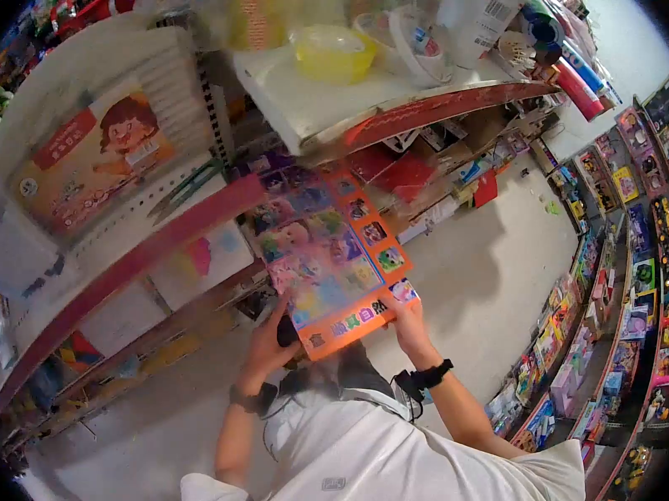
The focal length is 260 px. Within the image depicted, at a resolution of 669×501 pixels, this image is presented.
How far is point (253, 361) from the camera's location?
1.339ft

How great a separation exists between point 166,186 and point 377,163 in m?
0.492

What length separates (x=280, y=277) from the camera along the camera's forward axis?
467 mm

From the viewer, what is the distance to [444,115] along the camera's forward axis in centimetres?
19.6

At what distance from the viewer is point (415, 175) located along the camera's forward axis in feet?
2.033

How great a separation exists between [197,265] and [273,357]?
0.225 meters

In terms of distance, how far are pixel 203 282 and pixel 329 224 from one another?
0.922ft

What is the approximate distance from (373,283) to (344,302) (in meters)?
0.065

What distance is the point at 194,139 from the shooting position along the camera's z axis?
232mm

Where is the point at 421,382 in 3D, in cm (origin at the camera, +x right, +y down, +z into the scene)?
(14.8, 22.6, 38.1)

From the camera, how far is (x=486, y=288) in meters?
1.742

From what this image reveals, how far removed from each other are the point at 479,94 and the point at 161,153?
34.9 cm

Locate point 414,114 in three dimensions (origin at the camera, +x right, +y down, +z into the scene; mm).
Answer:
(65, -112, 182)

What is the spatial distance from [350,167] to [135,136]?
45.9cm

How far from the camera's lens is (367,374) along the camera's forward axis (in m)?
0.871

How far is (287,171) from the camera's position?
54.4 centimetres

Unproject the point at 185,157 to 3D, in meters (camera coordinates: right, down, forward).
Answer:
(-0.166, -0.104, 0.240)

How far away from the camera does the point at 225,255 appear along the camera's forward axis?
1.557ft
